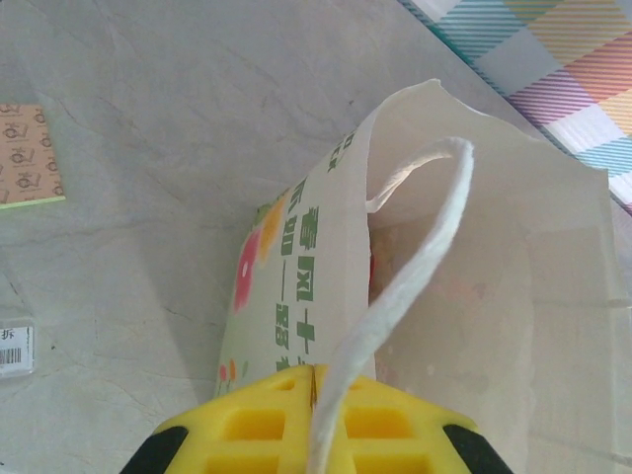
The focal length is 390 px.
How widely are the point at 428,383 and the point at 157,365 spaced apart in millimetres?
222

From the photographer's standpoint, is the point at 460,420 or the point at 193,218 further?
the point at 193,218

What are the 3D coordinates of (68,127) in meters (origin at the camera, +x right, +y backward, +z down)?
(-0.203, -0.323, -0.093)

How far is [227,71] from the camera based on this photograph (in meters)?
0.398

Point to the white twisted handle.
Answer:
(420,258)

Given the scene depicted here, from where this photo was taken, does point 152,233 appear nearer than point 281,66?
Yes

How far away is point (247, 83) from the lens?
0.406 meters

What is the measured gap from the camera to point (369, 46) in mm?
494

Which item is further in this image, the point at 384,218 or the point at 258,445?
the point at 384,218

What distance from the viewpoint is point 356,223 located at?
0.127 meters

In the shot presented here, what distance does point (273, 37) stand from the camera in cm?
42.9

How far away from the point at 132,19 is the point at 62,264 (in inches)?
9.25

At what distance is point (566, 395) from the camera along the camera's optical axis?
21.1 centimetres

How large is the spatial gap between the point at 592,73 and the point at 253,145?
19.84 inches

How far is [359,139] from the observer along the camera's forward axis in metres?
0.138

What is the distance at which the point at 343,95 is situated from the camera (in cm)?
46.2

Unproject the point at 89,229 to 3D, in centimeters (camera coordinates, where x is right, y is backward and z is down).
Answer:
(-18.3, -32.0, -0.7)

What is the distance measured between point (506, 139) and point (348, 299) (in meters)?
0.124
